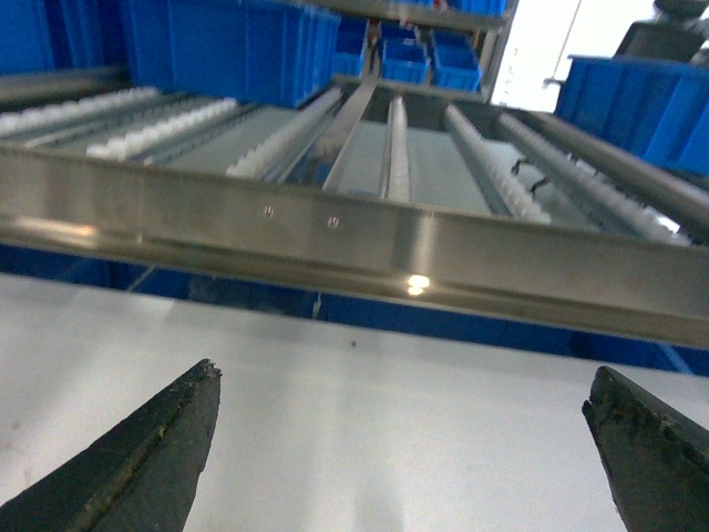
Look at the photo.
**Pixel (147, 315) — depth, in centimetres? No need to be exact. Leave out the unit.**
46

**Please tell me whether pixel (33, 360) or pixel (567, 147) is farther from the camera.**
pixel (567, 147)

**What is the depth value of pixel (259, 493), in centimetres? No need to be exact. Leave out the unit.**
33

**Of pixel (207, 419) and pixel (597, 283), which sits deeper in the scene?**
pixel (597, 283)

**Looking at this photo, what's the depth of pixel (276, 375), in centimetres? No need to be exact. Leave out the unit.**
42

